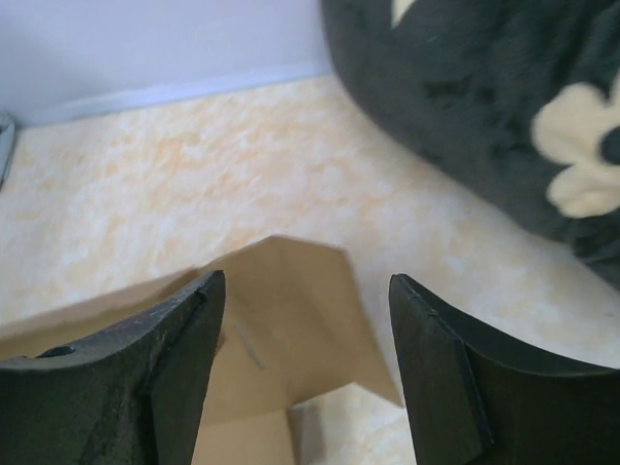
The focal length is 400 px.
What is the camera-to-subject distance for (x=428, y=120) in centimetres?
31.5

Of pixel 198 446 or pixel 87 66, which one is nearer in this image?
pixel 198 446

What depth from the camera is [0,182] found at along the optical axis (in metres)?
0.666

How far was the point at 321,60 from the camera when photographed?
1.875 feet

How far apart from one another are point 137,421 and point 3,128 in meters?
0.832

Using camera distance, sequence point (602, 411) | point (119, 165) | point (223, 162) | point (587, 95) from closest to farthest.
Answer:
point (602, 411) < point (587, 95) < point (223, 162) < point (119, 165)

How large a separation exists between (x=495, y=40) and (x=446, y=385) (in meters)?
0.226

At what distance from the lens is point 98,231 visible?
557 mm

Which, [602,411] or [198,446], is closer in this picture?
[602,411]

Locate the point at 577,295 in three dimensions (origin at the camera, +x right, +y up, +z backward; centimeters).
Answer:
(24.0, -5.6, -35.5)

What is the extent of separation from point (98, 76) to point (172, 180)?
253 millimetres

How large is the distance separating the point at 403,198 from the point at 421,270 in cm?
8.7

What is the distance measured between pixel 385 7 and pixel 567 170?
171 millimetres

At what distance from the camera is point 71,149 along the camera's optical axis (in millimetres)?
656

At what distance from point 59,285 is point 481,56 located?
0.557 metres

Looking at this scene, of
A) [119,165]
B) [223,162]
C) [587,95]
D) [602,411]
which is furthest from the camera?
[119,165]

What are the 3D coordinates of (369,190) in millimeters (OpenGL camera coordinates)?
(68, 48, -463)

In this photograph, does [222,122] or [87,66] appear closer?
[222,122]

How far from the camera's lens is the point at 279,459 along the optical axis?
0.365 metres

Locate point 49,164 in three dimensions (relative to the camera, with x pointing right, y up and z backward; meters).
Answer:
(-0.426, 0.111, -0.655)

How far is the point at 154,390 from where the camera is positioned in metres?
0.084

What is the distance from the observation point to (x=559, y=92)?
227mm

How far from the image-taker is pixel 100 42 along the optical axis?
58.6cm
